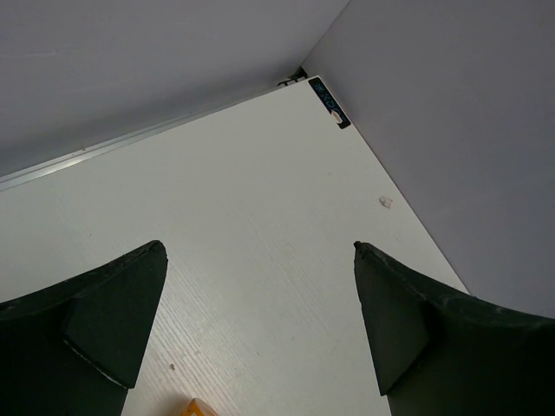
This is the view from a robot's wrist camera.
Along the depth axis, the point at x=391, y=128 lies beyond the point at x=183, y=261 by 19.1 cm.
Along the depth axis, the point at x=17, y=183 lies beyond the point at x=431, y=357 by 28.1 cm.
Along the depth axis, the point at x=356, y=348 lies beyond the point at x=107, y=313 by 37.9 cm.
The picture puts the point at x=106, y=210 at a depth of 38.7 cm.
